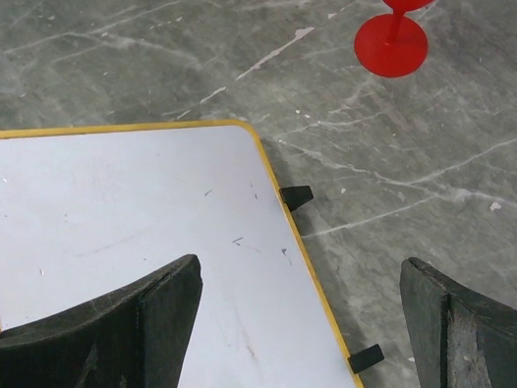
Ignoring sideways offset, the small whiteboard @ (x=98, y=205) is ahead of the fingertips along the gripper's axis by 3.6 inches.
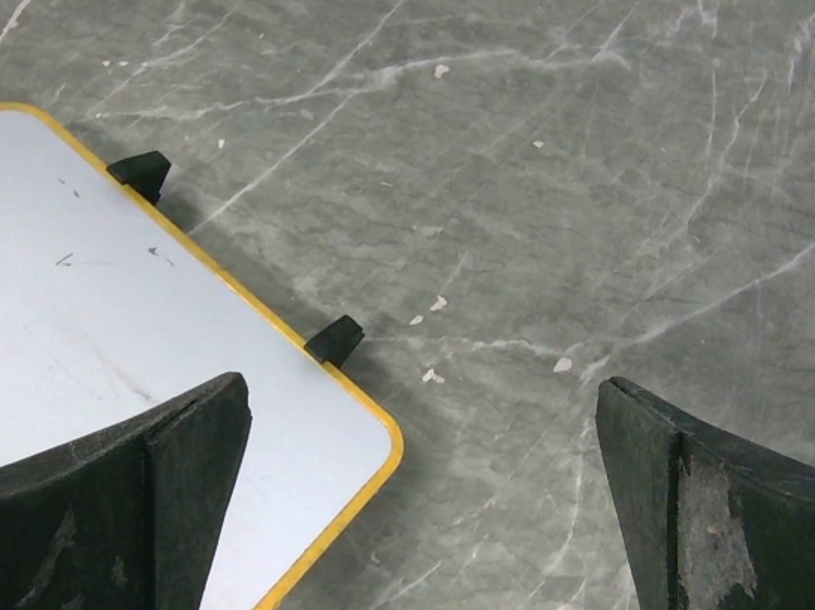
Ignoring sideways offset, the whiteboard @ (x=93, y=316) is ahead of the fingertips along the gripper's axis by 3.6 inches.
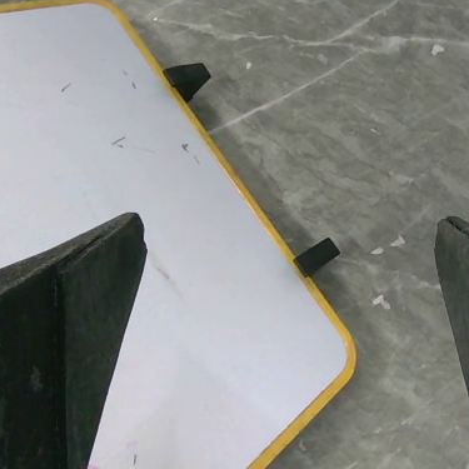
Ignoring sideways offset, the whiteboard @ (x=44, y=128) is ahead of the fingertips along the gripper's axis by 4.1 inches.
